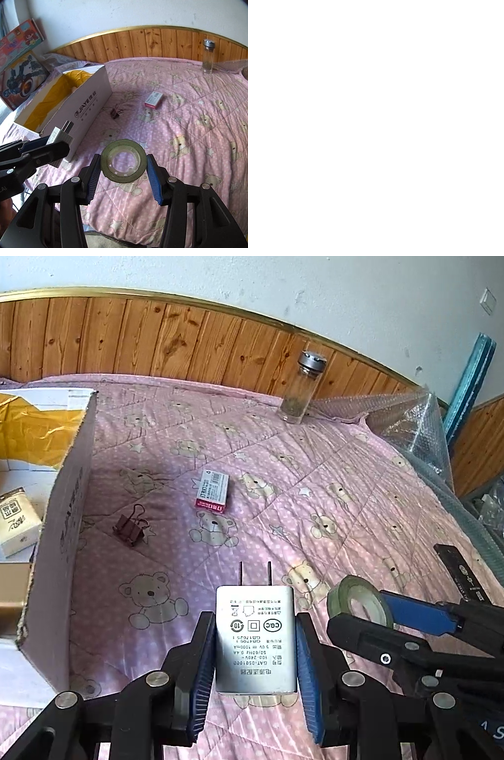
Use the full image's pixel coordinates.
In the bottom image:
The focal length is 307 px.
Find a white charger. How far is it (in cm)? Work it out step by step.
Position in the image: (255, 639)
Endpoints: (217, 631), (295, 628)
Size in the image = √((295 − 217)² + (631 − 628)²) = 78 px
Physical size ≈ 2.9 cm
Depth = focal length × physical size ÷ size in the image = 307 × 2.9 ÷ 78 = 11.4 cm
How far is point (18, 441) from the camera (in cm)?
29.4
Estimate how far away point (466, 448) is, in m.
1.183
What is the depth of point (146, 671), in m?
0.225
